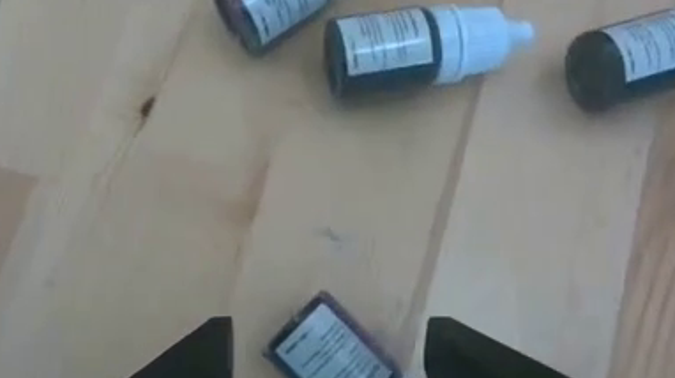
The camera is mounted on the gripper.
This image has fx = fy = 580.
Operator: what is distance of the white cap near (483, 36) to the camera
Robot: 12.9 centimetres
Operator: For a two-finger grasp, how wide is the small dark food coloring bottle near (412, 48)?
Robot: 1.7 centimetres
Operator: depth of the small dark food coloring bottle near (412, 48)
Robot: 12.6 centimetres
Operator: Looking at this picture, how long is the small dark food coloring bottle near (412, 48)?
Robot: 4.9 centimetres
